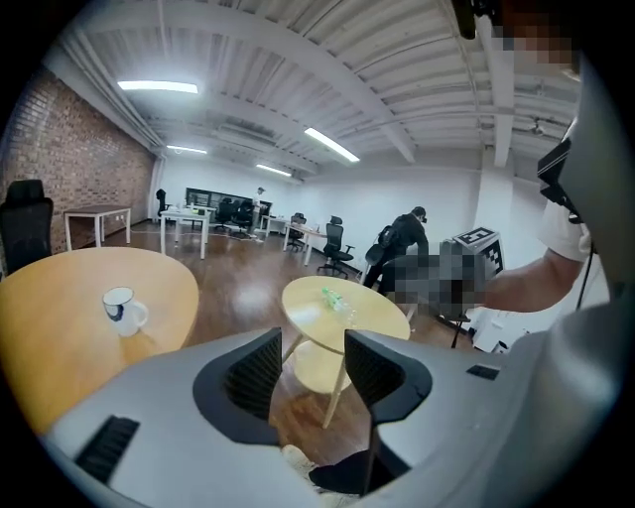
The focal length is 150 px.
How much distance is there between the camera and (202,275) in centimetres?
174.7

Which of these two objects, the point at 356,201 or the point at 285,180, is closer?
the point at 356,201

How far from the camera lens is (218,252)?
2.669m

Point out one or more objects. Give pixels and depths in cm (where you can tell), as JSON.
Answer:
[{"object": "mug", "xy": [122, 309]}, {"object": "bottle", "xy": [336, 299], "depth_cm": 56.8}]

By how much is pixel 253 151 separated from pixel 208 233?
2.785 m

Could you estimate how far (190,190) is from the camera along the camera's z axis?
12.962ft

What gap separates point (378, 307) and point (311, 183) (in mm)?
5106

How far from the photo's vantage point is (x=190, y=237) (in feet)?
10.131

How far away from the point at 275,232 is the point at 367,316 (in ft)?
19.142

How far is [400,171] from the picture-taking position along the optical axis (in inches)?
103.12

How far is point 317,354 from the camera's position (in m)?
0.844

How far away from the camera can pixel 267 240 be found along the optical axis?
15.279 ft

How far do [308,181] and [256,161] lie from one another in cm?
196.0

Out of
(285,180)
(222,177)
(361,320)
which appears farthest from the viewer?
(285,180)

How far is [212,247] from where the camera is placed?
2.844 meters

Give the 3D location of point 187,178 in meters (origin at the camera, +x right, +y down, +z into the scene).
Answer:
(-4.194, -2.383, 3.669)

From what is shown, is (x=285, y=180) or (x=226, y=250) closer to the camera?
(x=226, y=250)

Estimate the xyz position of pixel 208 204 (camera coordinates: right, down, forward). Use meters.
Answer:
(-3.734, -1.619, 4.436)
